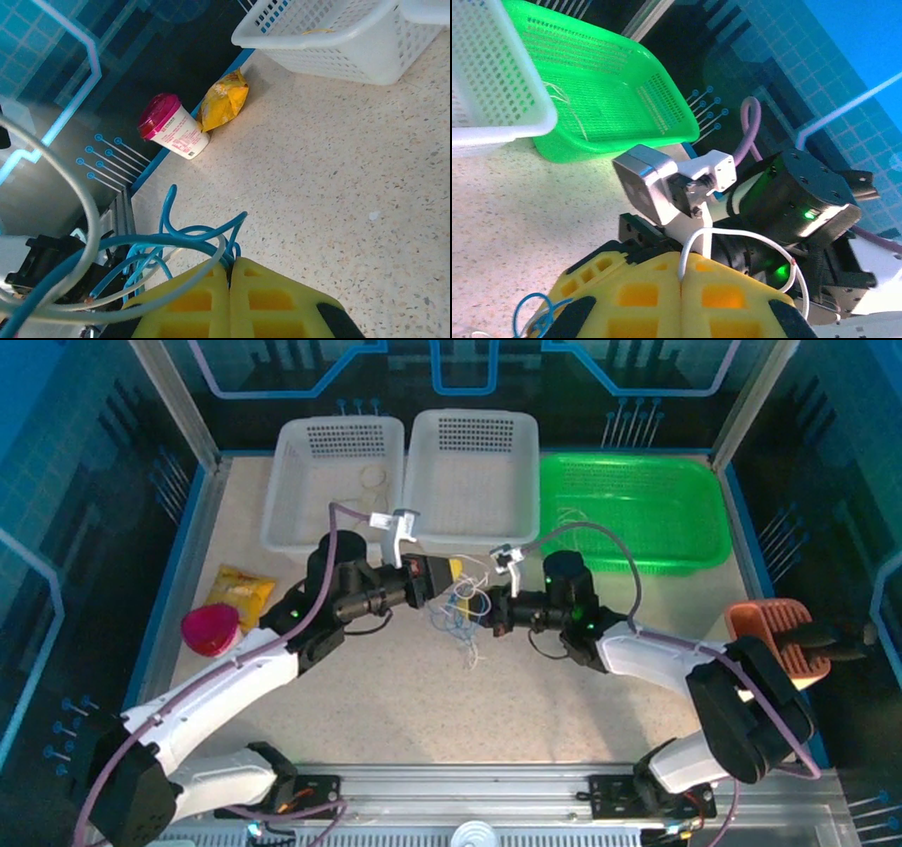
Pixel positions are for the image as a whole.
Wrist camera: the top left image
Operator: What's the depth of pixel (315,56) in this frame? Tell me briefly.
Robot: 12.1 inches, roughly.
Operator: In three-dimensional space, how far apart are pixel (315,56) and pixel (403,188)? Tell me briefly.
Robot: Roughly 6.7 inches.
Operator: What depth would a depth sensor at the camera report for pixel (344,158)? Tell me briefly.
Robot: Approximately 11.3 inches.
Operator: Which is at a greater distance from the camera, pixel (148,85) or pixel (403,188)? Tell me briefly.
Robot: Pixel (148,85) is more distant.
Operator: camera to pixel (196,183) distance pls
Tell me briefly.
Robot: Around 18.5 inches.
Operator: Which sits closer to the camera, pixel (396,166) or pixel (417,278), in this frame? Tell me briefly.
Robot: Pixel (417,278) is closer.
